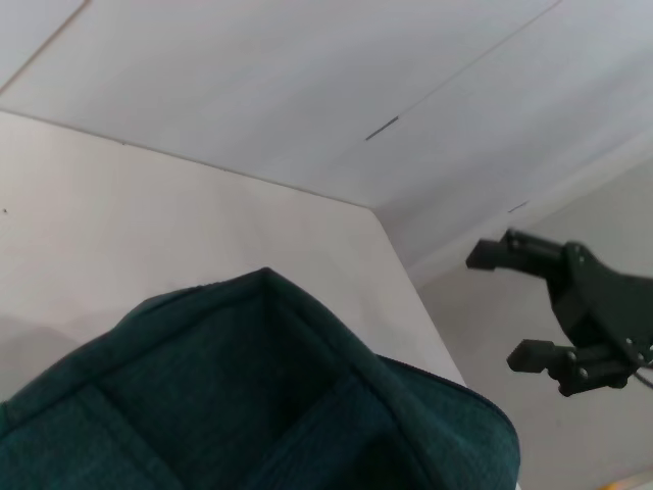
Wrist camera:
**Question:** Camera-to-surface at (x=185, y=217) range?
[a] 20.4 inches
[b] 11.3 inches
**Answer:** [a]

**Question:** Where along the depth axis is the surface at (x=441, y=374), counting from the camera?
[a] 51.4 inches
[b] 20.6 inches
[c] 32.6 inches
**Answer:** [c]

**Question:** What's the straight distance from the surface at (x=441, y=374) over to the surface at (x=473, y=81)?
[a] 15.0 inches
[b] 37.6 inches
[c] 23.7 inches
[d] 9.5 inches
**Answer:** [a]

